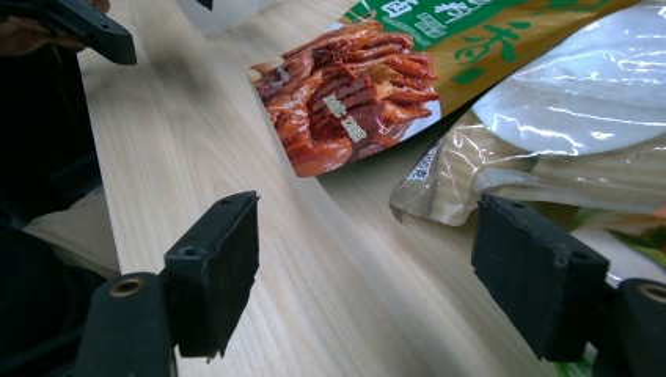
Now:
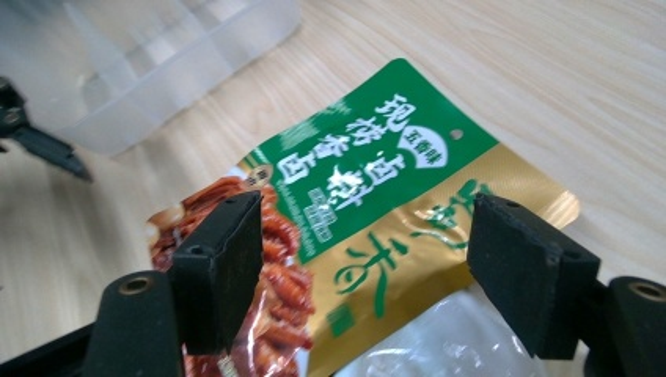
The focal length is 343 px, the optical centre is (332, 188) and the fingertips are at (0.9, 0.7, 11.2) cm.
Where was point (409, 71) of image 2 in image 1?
out of view
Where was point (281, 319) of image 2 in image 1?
[404, 86]
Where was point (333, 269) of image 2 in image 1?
[452, 51]
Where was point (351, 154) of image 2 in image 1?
out of view
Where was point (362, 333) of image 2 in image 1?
[497, 72]
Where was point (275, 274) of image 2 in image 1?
[393, 59]
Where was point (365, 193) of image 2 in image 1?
[472, 10]
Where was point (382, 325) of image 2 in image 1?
[517, 63]
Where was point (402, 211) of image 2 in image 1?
[515, 8]
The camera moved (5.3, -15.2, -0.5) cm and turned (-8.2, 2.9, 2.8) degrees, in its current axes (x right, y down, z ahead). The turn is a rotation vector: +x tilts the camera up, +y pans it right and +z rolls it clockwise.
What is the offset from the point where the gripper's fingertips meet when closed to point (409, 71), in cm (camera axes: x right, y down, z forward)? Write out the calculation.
Same point in image 1: out of view, so can't triangulate
Depth by eye ≈ 24.4 cm
Right of the camera = (x - centre x) × depth / focal length = (409 - 332) × 24.4 / 343 = 5.5 cm
Down from the camera = (y - centre y) × depth / focal length = (71 - 188) × 24.4 / 343 = -8.3 cm
Offset = (right, down, depth) - fingertips = (5.5, -8.3, 24.4) - (0.9, 0.7, 11.2) = (4.6, -9.0, 13.2) cm
Would the fingertips close on that exact spot? no
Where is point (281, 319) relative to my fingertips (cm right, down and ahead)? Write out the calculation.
Same point in image 1: (404, 86)
Lens distortion: small
Without the rotation = (404, 86) rotated by (8.2, -2.9, -2.8) degrees = (383, 28)
Parallax in y = 28 - 319 = -291 px
Pixels from centre = 28 - 188 = -160 px
Depth = (focal length × move down - pixels from centre × move ahead) / parallax = (343 × (-15.2) - (-160) × (-0.5)) / (-291) = (-5213.6 - 80) / (-291) = -5293.6 / (-291) = 18.2 cm
Right of the camera = (x - centre x) × depth / focal length = (281 - 332) × 18.2 / 343 = -2.7 cm
Down from the camera = (y - centre y) × depth / focal length = (319 - 188) × 18.2 / 343 = 7.0 cm
Offset = (right, down, depth) - fingertips = (-2.7, 7.0, 18.2) - (0.9, 0.7, 11.2) = (-3.6, 6.3, 7.0) cm
Would the fingertips close on that exact spot? no
